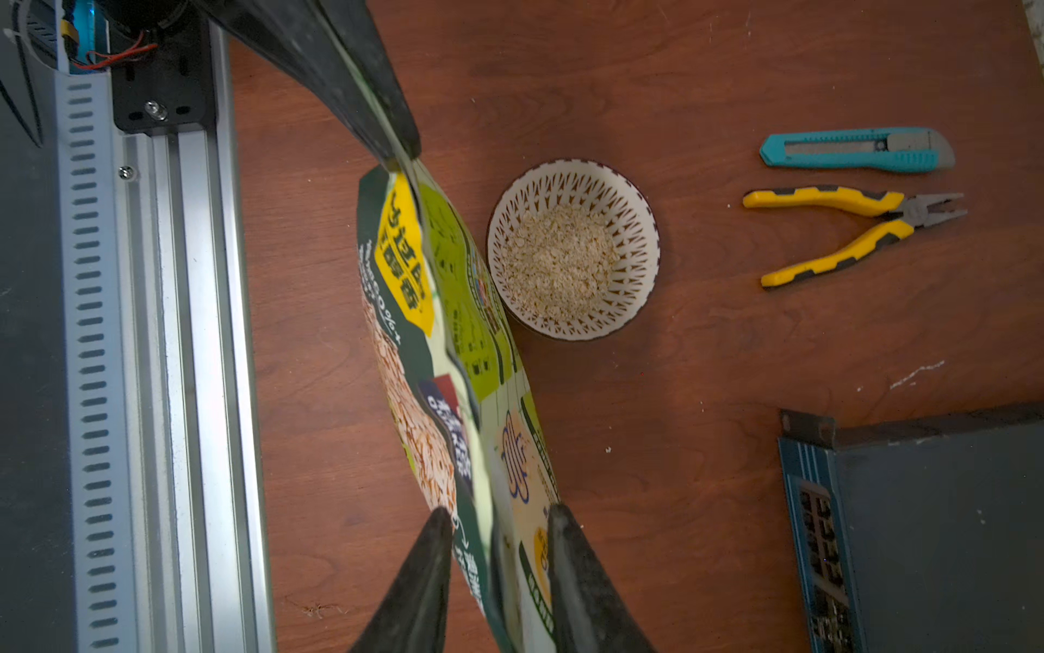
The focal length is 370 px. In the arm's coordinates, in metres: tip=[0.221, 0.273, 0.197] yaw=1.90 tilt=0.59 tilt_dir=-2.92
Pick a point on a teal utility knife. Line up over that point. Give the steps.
Teal utility knife: pixel (897, 148)
Where the gripper would land: (505, 529)
Gap right in the picture ~ 0.338 m
Gap up in the picture ~ 0.211 m
Picture right, in the arm's axes = (cos(yaw), sin(yaw)) = (cos(1.90), sin(1.90)) = (-0.323, 0.946)
Picture up, in the arm's axes = (-sin(yaw), cos(yaw)) = (-0.946, -0.323)
Move = gap right * picture right + gap up * picture up = 0.338 * (-0.323, 0.946) + 0.211 * (-0.946, -0.323) = (-0.309, 0.252) m
Goal = tip + move = (0.221, 0.273) + (-0.309, 0.252) = (-0.088, 0.525) m
Length of the move = sqrt((-0.309)**2 + 0.252**2) = 0.399 m
Lined up before the move (within 0.02 m)? 0.399 >= 0.02, so no
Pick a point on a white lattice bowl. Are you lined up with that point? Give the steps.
White lattice bowl: pixel (578, 182)
Where the gripper would land: (505, 529)
Gap right in the picture ~ 0.061 m
Gap up in the picture ~ 0.162 m
Picture right, in the arm's axes = (cos(yaw), sin(yaw)) = (cos(1.90), sin(1.90)) = (-0.323, 0.946)
Picture up, in the arm's axes = (-sin(yaw), cos(yaw)) = (-0.946, -0.323)
Move = gap right * picture right + gap up * picture up = 0.061 * (-0.323, 0.946) + 0.162 * (-0.946, -0.323) = (-0.173, 0.005) m
Goal = tip + move = (0.221, 0.273) + (-0.173, 0.005) = (0.048, 0.278) m
Length of the move = sqrt((-0.173)**2 + 0.005**2) = 0.173 m
Lined up (within 0.02 m)? 0.173 >= 0.02, so no
